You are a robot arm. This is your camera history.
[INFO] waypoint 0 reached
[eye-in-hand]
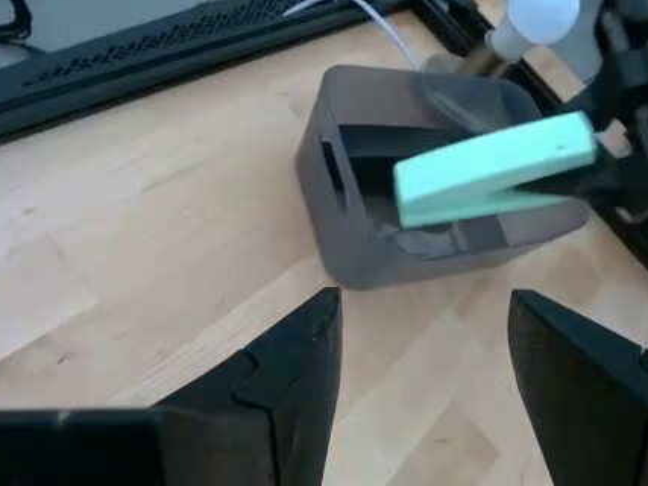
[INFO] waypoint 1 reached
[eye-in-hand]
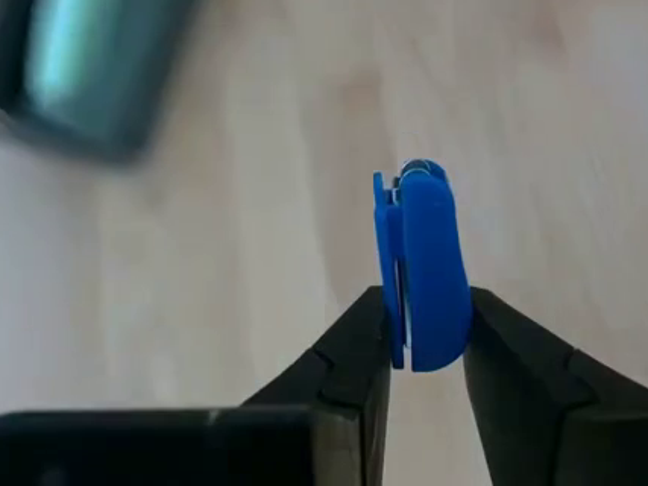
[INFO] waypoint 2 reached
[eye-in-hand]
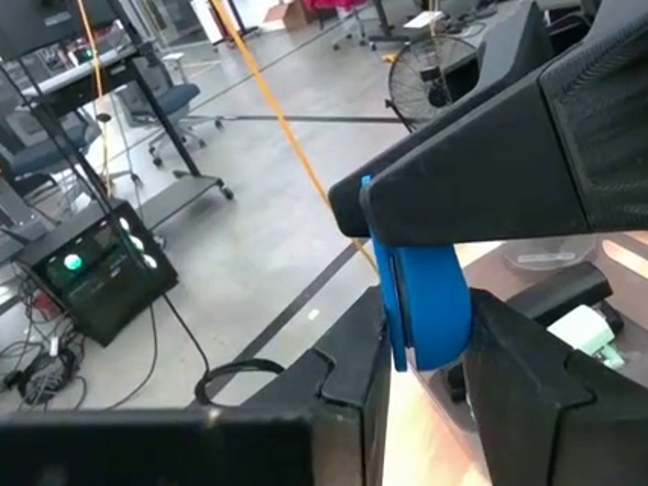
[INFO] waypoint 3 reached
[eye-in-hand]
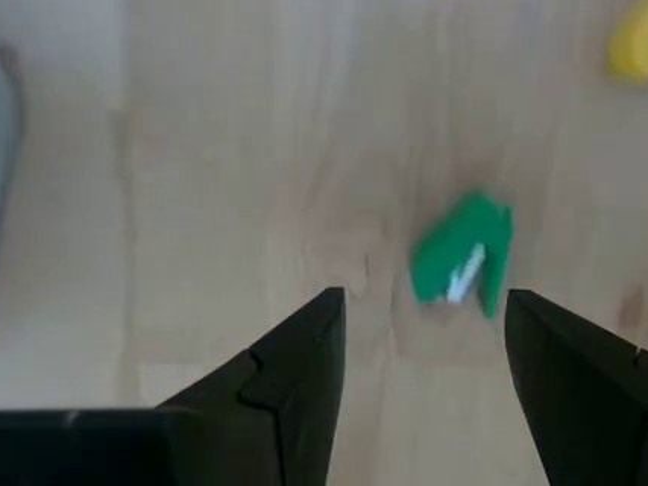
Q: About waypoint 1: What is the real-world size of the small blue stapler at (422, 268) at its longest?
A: 3.9 cm or so.
